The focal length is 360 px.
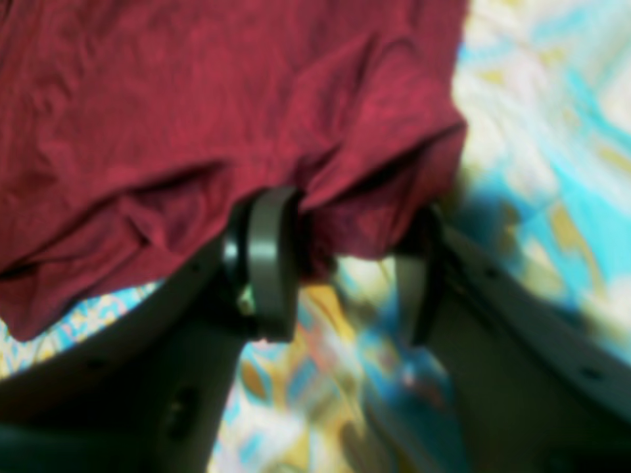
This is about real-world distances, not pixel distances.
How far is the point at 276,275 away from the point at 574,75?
3.71 inches

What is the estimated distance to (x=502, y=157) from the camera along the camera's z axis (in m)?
0.10

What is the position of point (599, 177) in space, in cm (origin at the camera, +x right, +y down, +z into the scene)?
(7.3, -1.5, 8.7)

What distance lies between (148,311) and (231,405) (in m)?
0.11

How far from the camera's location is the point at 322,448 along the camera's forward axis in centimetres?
13.3

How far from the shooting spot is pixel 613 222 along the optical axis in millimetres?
85

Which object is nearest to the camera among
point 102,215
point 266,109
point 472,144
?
point 472,144

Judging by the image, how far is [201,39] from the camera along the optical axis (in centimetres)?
16.2

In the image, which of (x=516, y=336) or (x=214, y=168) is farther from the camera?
(x=214, y=168)

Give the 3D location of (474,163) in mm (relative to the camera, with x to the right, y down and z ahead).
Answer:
(48, -22, 105)

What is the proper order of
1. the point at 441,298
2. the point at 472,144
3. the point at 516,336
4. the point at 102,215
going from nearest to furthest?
the point at 516,336
the point at 441,298
the point at 472,144
the point at 102,215

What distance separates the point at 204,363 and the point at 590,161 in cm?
10.6

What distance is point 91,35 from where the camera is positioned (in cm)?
21.5

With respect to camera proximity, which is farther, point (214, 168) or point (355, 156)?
point (214, 168)

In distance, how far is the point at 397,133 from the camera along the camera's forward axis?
10.4 centimetres

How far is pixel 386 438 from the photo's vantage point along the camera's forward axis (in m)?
0.12

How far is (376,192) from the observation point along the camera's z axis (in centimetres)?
10.7

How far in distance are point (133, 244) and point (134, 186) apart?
0.094ft

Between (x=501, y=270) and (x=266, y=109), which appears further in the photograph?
(x=266, y=109)

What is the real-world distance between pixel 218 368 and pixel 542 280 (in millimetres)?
87

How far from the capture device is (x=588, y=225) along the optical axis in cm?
8.8

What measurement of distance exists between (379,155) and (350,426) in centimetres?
9.4

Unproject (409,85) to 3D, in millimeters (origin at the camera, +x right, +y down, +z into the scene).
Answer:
(28, -45, 105)
